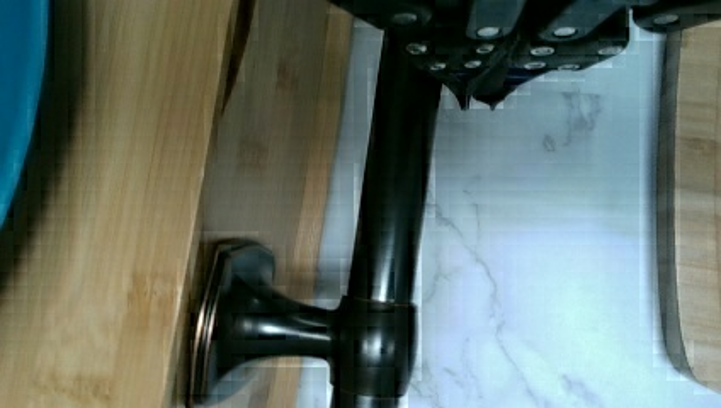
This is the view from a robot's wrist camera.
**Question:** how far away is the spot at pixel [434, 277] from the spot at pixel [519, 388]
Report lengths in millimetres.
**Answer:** ~61 millimetres

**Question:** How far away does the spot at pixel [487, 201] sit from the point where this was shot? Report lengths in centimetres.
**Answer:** ~24.5 centimetres

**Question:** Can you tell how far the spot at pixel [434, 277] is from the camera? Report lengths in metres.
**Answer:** ~0.245 metres

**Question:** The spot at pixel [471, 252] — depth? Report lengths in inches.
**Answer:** ~9.6 inches

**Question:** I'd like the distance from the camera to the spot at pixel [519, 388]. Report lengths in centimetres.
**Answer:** ~23.6 centimetres

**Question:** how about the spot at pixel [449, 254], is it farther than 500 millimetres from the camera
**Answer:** No

